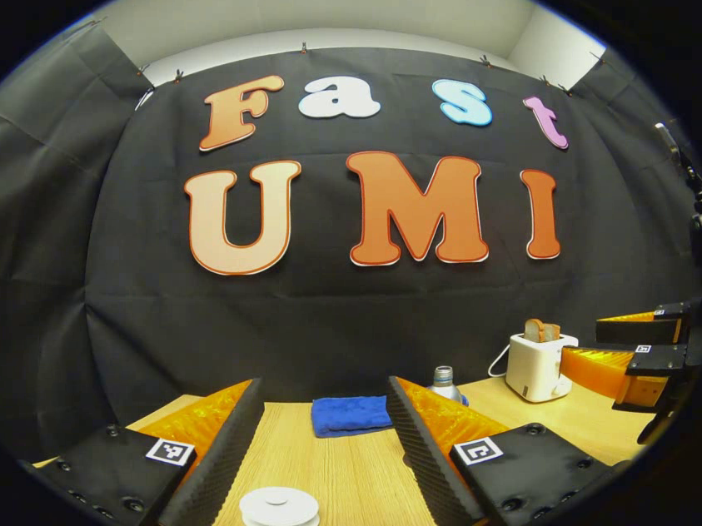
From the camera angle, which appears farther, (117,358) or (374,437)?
(117,358)

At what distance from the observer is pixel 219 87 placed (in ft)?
2.127

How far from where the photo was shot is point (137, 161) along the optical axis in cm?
57.7

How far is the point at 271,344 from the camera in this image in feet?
1.990

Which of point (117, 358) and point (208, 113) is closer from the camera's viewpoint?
point (117, 358)

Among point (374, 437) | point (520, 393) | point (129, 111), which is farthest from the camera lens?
point (129, 111)

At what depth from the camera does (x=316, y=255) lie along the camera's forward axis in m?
0.625

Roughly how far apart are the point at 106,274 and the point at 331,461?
76.7cm

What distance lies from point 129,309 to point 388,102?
1.012 m

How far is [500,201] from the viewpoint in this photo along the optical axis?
0.638m

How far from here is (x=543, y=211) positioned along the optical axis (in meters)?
0.629

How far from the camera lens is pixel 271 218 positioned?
0.623 metres

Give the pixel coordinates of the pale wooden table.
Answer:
[352,482]

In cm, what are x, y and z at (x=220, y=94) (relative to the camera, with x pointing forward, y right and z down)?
(64.0, -40.8, -65.2)

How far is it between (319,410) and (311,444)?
4.47 inches

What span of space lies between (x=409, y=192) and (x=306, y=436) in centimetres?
66.9

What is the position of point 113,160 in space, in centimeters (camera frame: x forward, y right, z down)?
(53.8, -74.4, -39.9)

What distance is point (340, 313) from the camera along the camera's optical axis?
0.625 m

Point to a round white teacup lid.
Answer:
(279,511)
